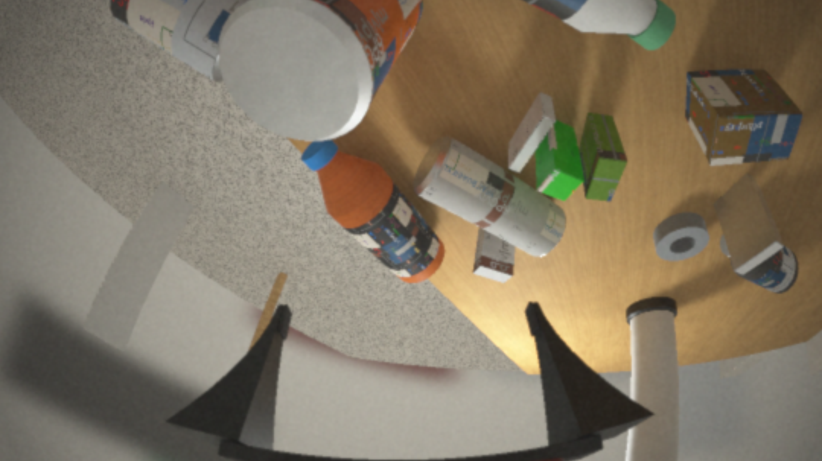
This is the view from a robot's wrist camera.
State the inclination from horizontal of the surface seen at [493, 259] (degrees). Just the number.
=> 89
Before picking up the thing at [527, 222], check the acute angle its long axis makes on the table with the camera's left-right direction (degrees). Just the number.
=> 27
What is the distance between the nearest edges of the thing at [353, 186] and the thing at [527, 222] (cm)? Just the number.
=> 2.5
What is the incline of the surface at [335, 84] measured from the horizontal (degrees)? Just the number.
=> 0
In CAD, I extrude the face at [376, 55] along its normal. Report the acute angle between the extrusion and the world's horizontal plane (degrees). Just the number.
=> 0
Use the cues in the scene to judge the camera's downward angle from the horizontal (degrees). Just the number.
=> 33
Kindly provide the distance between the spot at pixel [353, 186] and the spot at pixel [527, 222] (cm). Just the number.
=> 14.5
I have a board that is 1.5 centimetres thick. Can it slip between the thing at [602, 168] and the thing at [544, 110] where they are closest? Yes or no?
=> yes
